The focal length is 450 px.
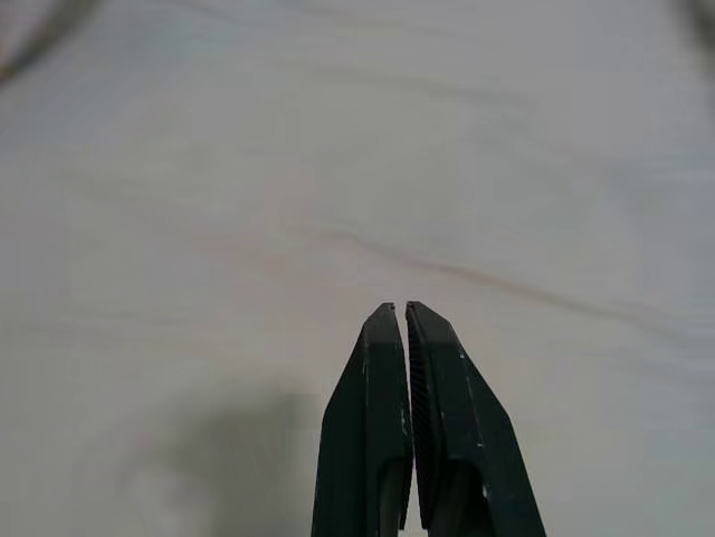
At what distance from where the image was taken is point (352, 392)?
0.075 m

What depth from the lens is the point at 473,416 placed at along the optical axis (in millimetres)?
70

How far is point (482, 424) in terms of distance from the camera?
69 millimetres

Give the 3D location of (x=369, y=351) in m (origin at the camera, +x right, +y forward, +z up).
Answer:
(0.002, 0.080, -0.015)

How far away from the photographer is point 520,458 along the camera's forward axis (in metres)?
0.065

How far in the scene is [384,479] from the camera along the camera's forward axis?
2.53 inches

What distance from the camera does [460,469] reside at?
0.065 m

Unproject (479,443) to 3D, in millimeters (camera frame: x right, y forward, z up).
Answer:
(18, 66, -26)

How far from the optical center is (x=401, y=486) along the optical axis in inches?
2.63

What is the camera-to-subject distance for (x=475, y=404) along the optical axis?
0.072 meters

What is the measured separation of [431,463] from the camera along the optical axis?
0.069 m

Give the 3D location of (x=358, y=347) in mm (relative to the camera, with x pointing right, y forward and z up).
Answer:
(0, 85, -15)
